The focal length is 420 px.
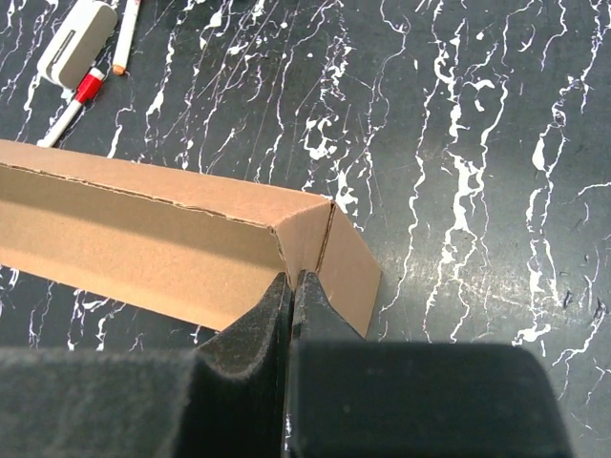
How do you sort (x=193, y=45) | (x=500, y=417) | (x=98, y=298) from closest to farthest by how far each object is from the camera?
1. (x=500, y=417)
2. (x=98, y=298)
3. (x=193, y=45)

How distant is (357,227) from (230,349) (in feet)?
0.909

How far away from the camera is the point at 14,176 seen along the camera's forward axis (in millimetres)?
198

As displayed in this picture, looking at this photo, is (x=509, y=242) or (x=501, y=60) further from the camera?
(x=501, y=60)

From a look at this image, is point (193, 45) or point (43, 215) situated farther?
point (193, 45)

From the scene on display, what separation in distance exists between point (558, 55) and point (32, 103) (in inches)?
21.68

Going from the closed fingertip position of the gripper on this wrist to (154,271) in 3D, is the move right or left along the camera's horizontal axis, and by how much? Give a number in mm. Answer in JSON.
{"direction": "left", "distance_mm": 62}

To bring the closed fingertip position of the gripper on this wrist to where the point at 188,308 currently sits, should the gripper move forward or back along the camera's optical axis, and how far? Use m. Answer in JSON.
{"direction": "forward", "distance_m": 0.027}

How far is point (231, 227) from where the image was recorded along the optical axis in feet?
0.564

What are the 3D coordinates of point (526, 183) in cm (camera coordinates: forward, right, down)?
(32.0, 17.4, -3.6)

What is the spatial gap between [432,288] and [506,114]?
157 millimetres

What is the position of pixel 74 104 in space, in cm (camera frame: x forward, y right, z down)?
(45.8, -25.2, -13.6)

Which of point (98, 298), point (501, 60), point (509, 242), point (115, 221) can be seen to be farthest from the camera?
point (98, 298)

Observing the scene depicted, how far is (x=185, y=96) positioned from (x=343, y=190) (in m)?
0.200

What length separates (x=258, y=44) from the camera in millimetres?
422

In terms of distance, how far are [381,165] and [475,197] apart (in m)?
0.082

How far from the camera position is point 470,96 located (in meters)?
0.349

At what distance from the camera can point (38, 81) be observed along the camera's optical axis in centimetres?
49.6

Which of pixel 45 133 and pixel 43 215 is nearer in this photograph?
pixel 43 215

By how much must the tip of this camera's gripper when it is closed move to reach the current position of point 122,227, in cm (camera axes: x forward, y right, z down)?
(3.6, -7.7, -2.0)

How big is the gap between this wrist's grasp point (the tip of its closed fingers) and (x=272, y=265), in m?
0.021

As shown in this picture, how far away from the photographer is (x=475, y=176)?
33.2cm

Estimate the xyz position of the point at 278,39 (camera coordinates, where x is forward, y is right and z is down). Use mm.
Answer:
(417, -27, -190)

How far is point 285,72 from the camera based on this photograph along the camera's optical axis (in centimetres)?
40.5

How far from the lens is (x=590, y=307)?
288 mm

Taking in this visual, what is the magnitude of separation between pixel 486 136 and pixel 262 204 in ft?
0.848

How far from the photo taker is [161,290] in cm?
18.0
